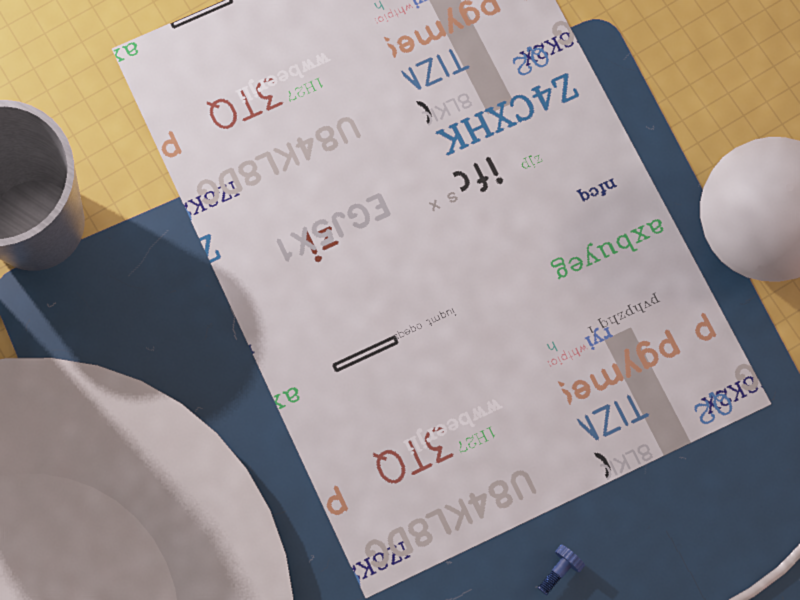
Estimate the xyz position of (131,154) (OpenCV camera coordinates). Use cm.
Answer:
(-13.1, -7.1, 81.8)

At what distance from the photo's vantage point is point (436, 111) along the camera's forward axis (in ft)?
2.696

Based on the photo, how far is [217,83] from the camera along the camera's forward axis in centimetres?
82.6

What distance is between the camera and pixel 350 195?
0.812 metres

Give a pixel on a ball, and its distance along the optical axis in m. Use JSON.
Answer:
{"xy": [756, 209], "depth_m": 0.745}

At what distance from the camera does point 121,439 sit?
77.2 centimetres

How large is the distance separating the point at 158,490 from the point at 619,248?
0.808 ft

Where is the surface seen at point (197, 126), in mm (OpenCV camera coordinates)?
(-99, -85, 820)

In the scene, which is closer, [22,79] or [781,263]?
[781,263]

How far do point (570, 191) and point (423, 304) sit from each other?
0.091 metres

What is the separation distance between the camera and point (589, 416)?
0.785m

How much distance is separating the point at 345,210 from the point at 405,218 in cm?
2.9

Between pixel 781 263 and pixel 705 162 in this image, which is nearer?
pixel 781 263

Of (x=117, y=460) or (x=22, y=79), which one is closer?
(x=117, y=460)

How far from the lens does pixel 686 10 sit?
0.836 m

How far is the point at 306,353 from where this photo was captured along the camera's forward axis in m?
0.793

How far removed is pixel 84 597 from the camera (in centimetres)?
76.2

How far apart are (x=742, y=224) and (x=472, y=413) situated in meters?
0.152
